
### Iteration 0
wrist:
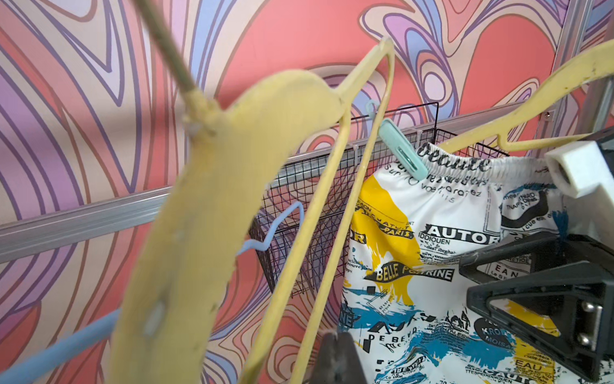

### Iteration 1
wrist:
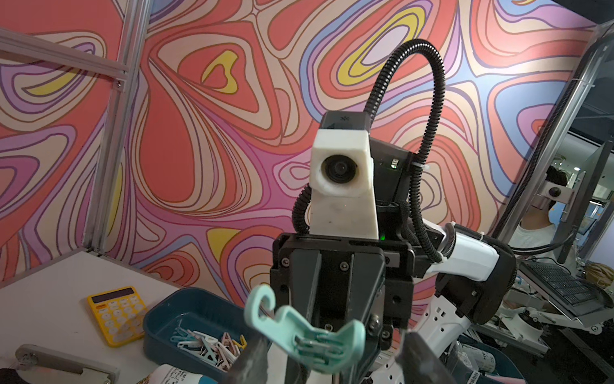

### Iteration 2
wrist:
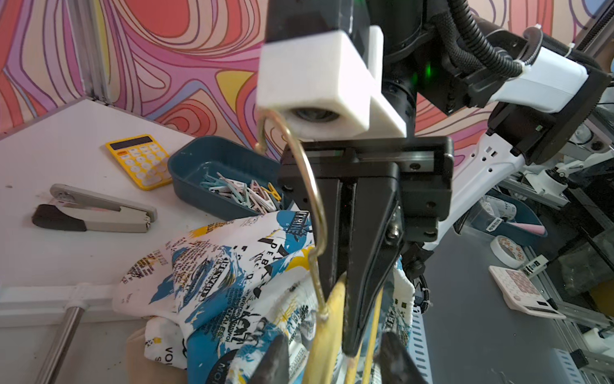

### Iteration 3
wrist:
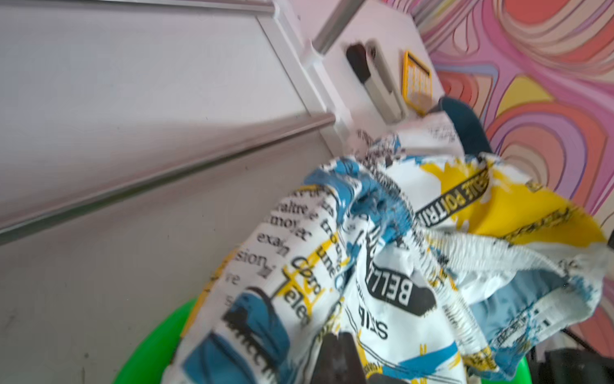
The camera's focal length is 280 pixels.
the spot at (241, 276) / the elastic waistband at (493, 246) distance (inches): 9
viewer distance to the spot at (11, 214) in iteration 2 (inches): 18
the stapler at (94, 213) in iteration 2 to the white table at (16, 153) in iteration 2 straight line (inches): 9
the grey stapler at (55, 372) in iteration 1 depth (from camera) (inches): 19
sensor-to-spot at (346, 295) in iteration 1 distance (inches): 7
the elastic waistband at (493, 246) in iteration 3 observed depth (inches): 9
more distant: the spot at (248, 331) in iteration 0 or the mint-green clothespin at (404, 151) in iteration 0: spot at (248, 331) in iteration 0
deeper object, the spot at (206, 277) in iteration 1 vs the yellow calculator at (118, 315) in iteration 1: spot at (206, 277) in iteration 1
